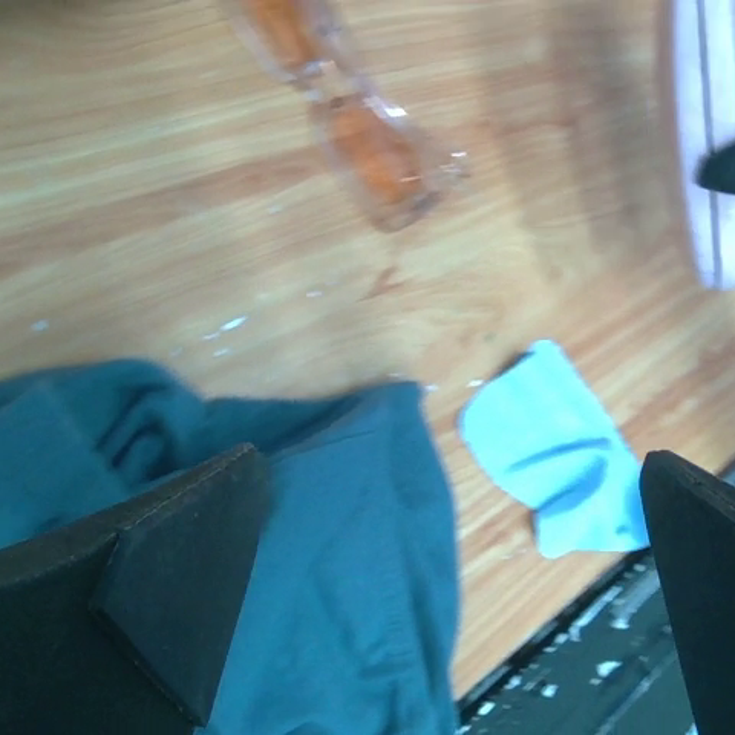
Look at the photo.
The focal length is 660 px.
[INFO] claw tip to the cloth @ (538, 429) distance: 8.5 inches
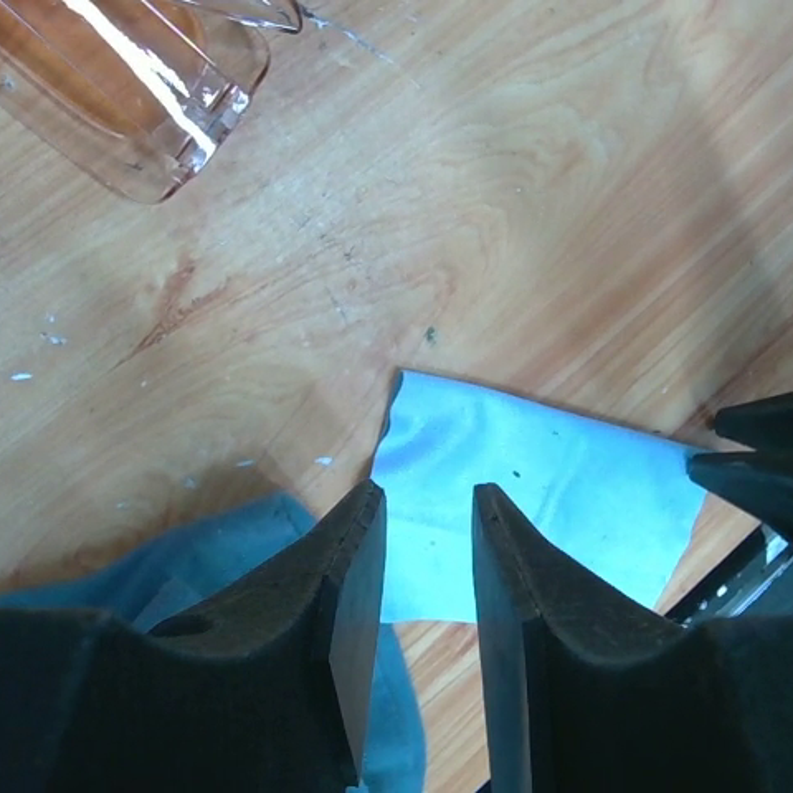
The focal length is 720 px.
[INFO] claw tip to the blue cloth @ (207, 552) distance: 2.2 inches
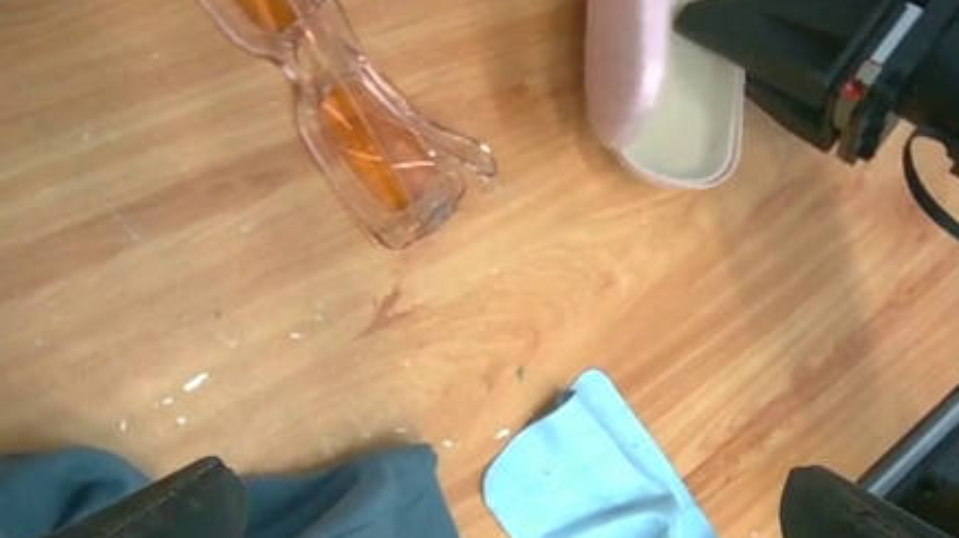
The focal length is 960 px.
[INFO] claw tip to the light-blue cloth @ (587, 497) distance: 10.3 inches
